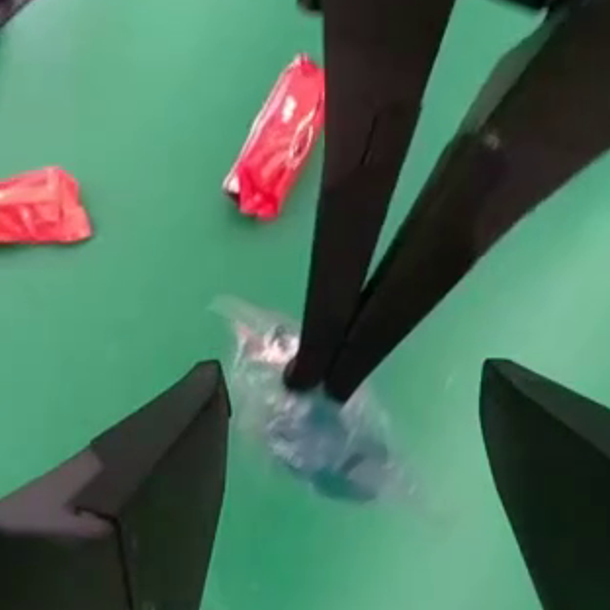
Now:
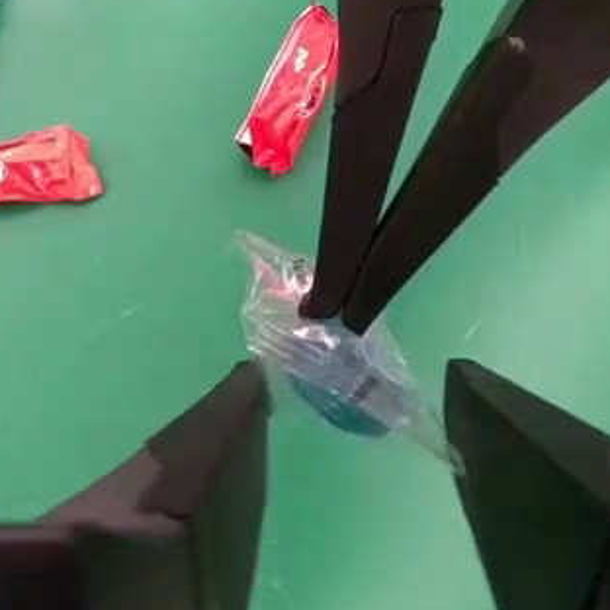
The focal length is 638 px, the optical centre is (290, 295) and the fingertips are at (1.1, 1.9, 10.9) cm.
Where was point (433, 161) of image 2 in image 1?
[413, 245]
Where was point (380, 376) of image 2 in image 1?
[365, 446]
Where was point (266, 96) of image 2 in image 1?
[254, 145]
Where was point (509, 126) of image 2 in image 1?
[485, 215]
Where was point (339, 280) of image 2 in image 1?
[322, 352]
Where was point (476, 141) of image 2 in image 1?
[453, 232]
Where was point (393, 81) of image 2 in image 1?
[377, 166]
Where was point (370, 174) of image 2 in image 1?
[353, 256]
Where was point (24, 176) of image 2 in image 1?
[13, 218]
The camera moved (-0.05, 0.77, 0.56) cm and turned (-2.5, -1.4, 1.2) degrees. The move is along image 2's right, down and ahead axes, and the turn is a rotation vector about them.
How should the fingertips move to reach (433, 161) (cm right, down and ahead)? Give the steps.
Same point in image 1: (413, 245)
Lens distortion: small
With the camera's turn undone = (413, 245) rotated by (2.5, 1.4, -1.2) degrees = (428, 214)
Shift in y = 214 - 161 = 53 px
Pixels from centre = 214 - 295 = -81 px
Depth = (focal length · move down - pixels from centre · move ahead) / shift = (638 · 0.77 - (-81) · 0.56) / 53 = (491.26 - (-45.36)) / 53 = 536.62 / 53 = 10.1 cm
Right of the camera = (x - centre x) · depth / focal length = (433 - 290) · 10.1 / 638 = 2.3 cm
Down from the camera = (y - centre y) · depth / focal length = (161 - 295) · 10.1 / 638 = -2.1 cm
Offset = (right, down, depth) - fingertips = (2.3, -2.1, 10.1) - (1.1, 1.9, 10.9) = (1.2, -4.0, -0.8) cm
Between the fingers? no
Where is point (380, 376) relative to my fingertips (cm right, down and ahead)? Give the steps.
Same point in image 1: (365, 446)
Lens distortion: small
With the camera's turn undone = (365, 446) rotated by (2.5, 1.4, -1.2) degrees = (383, 416)
Shift in y = 416 - 376 = 40 px
Pixels from centre = 416 - 295 = 121 px
Depth = (focal length · move down - pixels from centre · move ahead) / shift = (638 · 0.77 - 121 · 0.56) / 40 = (491.26 - 67.76) / 40 = 423.5 / 40 = 10.6 cm
Right of the camera = (x - centre x) · depth / focal length = (380 - 290) · 10.6 / 638 = 1.5 cm
Down from the camera = (y - centre y) · depth / focal length = (376 - 295) · 10.6 / 638 = 1.3 cm
Offset = (right, down, depth) - fingertips = (1.5, 1.3, 10.6) - (1.1, 1.9, 10.9) = (0.4, -0.6, -0.3) cm
Between the fingers? yes
